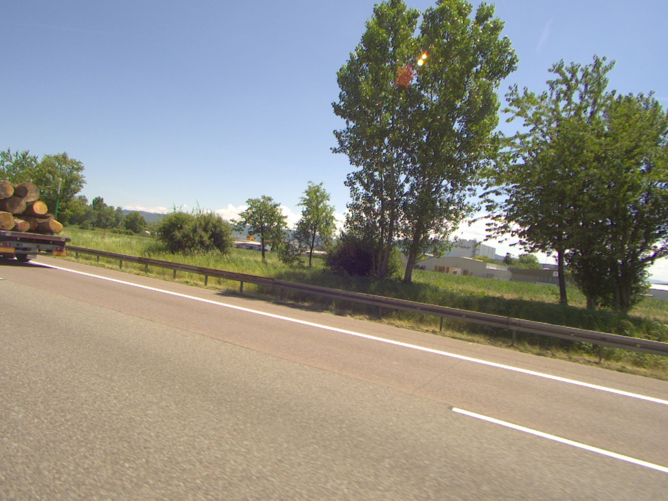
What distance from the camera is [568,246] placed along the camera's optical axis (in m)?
15.8

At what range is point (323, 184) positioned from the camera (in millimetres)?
23653

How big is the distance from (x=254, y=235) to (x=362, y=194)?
7.51 meters

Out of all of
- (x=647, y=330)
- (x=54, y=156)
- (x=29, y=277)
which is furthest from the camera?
(x=54, y=156)

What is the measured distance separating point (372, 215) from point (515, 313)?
8326mm

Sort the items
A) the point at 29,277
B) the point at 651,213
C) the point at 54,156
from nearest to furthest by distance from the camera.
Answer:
the point at 29,277 → the point at 651,213 → the point at 54,156

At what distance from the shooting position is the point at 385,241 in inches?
768

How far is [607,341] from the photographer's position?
10.5 meters

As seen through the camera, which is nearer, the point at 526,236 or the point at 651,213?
the point at 651,213

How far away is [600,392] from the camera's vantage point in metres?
7.34

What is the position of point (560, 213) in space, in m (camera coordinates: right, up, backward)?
(7.94, 1.23, -15.02)

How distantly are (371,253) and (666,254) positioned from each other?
1094 centimetres

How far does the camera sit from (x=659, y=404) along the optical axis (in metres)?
7.03

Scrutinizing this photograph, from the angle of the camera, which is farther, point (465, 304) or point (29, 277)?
point (465, 304)

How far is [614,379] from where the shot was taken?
8.83 meters

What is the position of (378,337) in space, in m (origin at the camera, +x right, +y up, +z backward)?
(1.06, -2.03, -9.95)

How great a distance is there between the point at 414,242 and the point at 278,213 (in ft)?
29.5

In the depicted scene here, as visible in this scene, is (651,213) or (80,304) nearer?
(80,304)

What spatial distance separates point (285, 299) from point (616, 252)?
1177 centimetres

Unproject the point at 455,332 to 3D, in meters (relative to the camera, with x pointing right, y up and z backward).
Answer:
(3.92, -2.54, -13.51)

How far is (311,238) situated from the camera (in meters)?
23.6

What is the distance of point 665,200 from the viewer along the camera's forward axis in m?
14.8

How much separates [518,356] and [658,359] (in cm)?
468
